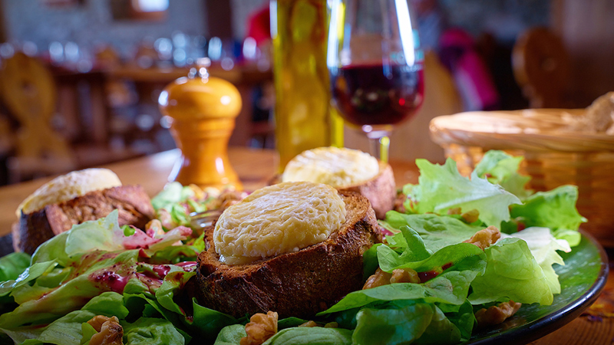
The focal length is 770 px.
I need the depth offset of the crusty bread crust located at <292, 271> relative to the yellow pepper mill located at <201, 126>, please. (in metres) -0.245 meters
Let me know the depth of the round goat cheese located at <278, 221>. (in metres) 0.345 meters
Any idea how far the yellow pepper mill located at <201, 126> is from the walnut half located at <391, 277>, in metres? 0.291 meters
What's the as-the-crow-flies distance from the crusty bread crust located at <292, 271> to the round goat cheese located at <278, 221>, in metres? 0.023 meters
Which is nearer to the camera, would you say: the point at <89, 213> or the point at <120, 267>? the point at <120, 267>
